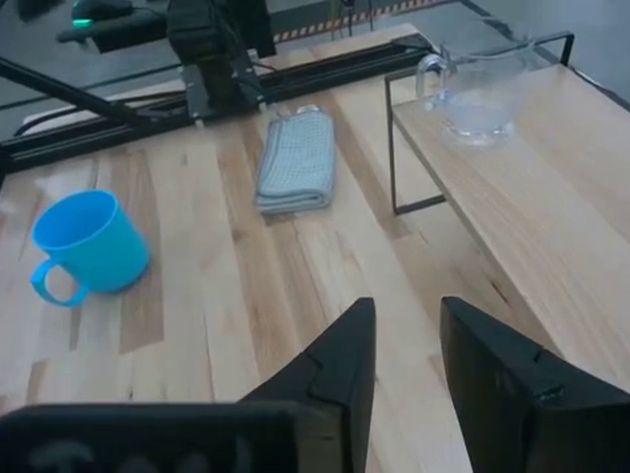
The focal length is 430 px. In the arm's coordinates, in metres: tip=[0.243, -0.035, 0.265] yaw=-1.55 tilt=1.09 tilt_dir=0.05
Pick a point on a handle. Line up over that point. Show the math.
Handle: pixel (40, 275)
Where the gripper would land: below the picture
Gap right in the picture ≈ -0.342 m
Gap up in the picture ≈ 0.189 m
Picture right, in the arm's axes = (cos(yaw), sin(yaw)) = (cos(-1.55), sin(-1.55)) = (0.021, -1.000)
Picture up, in the arm's axes = (-sin(yaw), cos(yaw)) = (1.000, 0.021)
Move = gap right * picture right + gap up * picture up = -0.342 * (0.021, -1.000) + 0.189 * (1.000, 0.021) = (0.182, 0.346) m
New position = tip + move = (0.243, -0.035) + (0.182, 0.346) = (0.425, 0.311) m
Distance to move = sqrt(0.182^2 + 0.346^2) = 0.391 m
Lined up already (within 0.02 m)? 0.391 >= 0.02, so no
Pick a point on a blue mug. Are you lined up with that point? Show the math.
Blue mug: pixel (92, 242)
Where the gripper would land: below the picture
Gap right in the picture ≈ -0.299 m
Gap up in the picture ≈ 0.222 m
Picture right, in the arm's axes = (cos(yaw), sin(yaw)) = (cos(-1.55), sin(-1.55)) = (0.021, -1.000)
Picture up, in the arm's axes = (-sin(yaw), cos(yaw)) = (1.000, 0.021)
Move = gap right * picture right + gap up * picture up = -0.299 * (0.021, -1.000) + 0.222 * (1.000, 0.021) = (0.216, 0.304) m
New position = tip + move = (0.243, -0.035) + (0.216, 0.304) = (0.459, 0.269) m
Distance to move = sqrt(0.216^2 + 0.304^2) = 0.373 m
Lined up (within 0.02 m)? 0.373 >= 0.02, so no
